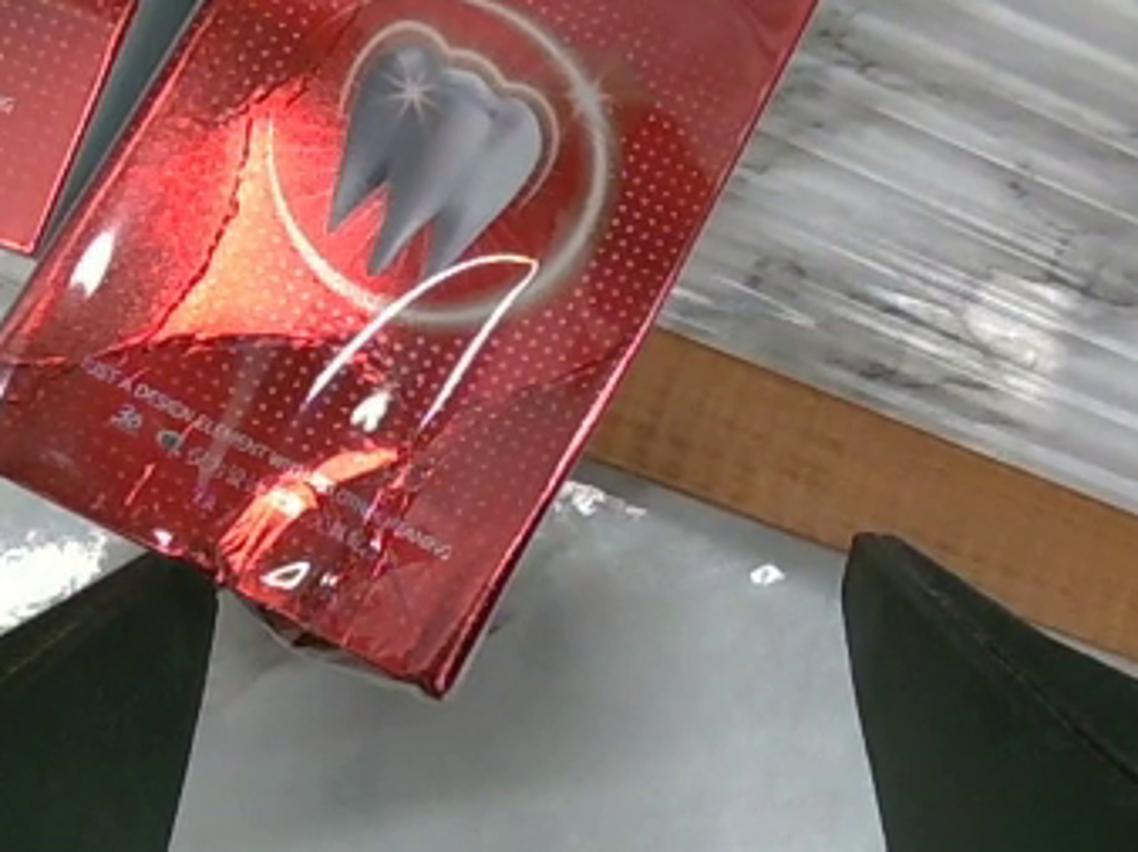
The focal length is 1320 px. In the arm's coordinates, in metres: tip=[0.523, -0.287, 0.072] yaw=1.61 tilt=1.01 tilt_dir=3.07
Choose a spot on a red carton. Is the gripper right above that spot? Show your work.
Red carton: pixel (318, 351)
Spot straight below the gripper: (521, 566)
Offset right in the picture ~ -0.023 m
Offset up in the picture ~ 0.021 m
Picture right, in the arm's axes = (cos(yaw), sin(yaw)) = (cos(1.61), sin(1.61)) = (-0.039, 0.999)
Picture up, in the arm's axes = (-sin(yaw), cos(yaw)) = (-0.999, -0.039)
Move = offset right * picture right + offset up * picture up = -0.023 * (-0.039, 0.999) + 0.021 * (-0.999, -0.039) = (-0.020, -0.024) m
New position = tip + move = (0.523, -0.287) + (-0.020, -0.024) = (0.503, -0.311) m
Length of the move = sqrt((-0.020)**2 + (-0.024)**2) = 0.031 m
Lined up (within 0.02 m)? 0.031 >= 0.02, so no
